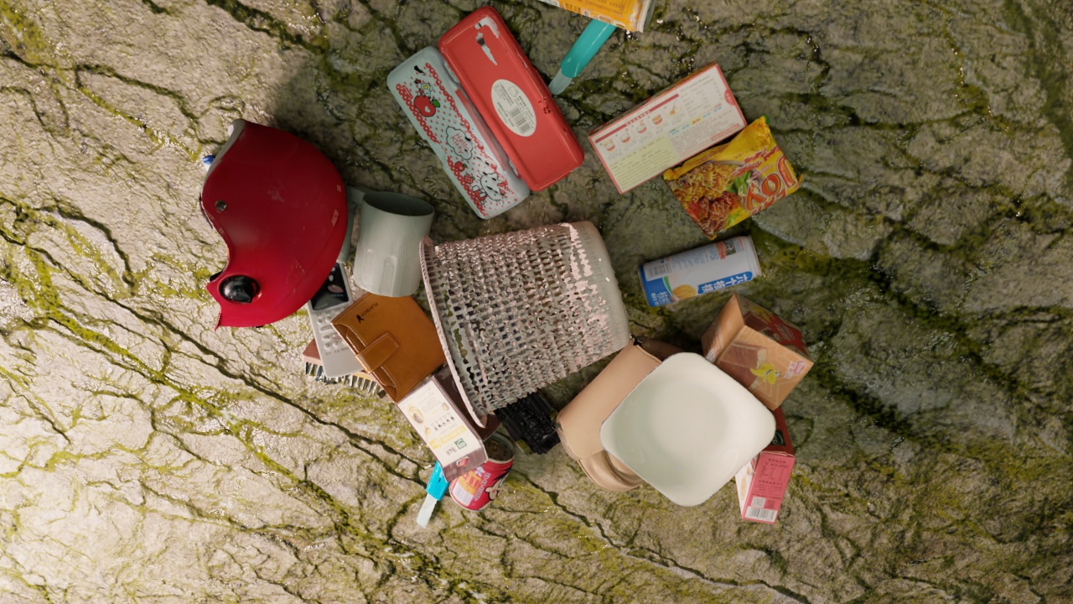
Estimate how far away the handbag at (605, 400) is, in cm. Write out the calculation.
Edge pixels: (651, 339), (606, 489)
Actual size ≈ 19.6 cm
Size in pixels = √((651 - 606)² + (489 - 339)²) = 157 px
Focal length ≈ 770 px
Distance = focal length · actual size / size in pixels = 770 · 19.6 / 157 = 96.1 cm
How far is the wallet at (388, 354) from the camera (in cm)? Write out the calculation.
Edge pixels: (358, 298), (426, 378)
Actual size ≈ 13.0 cm
Size in pixels = √((426 - 358)² + (378 - 298)²) = 105 px
Distance = focal length · actual size / size in pixels = 770 · 13.0 / 105 = 95.3 cm
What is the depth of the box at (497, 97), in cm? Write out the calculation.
Edge pixels: (443, 34), (546, 187)
Actual size ≈ 20.5 cm
Size in pixels = √((546 - 443)² + (187 - 34)²) = 184 px
Distance = focal length · actual size / size in pixels = 770 · 20.5 / 184 = 85.8 cm
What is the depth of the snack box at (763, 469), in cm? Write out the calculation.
Edge pixels: (781, 408), (746, 520)
Actual size ≈ 14.6 cm
Size in pixels = √((781 - 746)² + (520 - 408)²) = 117 px
Distance = focal length · actual size / size in pixels = 770 · 14.6 / 117 = 96.1 cm
